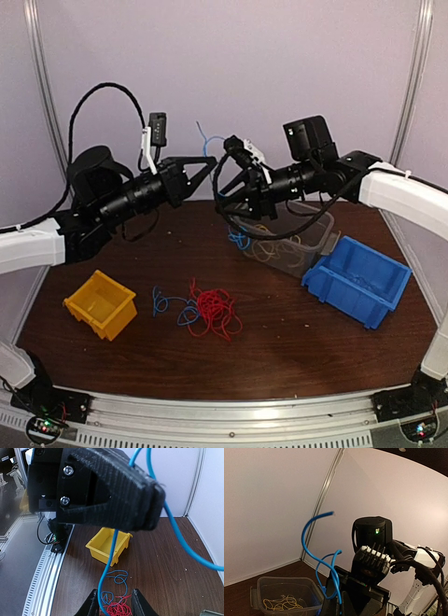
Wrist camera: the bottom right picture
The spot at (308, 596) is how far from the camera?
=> 47.9 centimeters.
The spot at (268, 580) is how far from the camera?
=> 38.4 centimeters.
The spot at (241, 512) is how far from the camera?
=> 35.7 centimeters.
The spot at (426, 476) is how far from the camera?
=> 53.1 centimeters.
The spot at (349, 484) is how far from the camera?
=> 73.7 centimeters.
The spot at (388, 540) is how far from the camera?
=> 22.0 centimeters.
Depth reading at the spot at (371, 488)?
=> 68.3 centimeters.
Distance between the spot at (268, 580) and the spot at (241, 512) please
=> 29.5 centimeters.
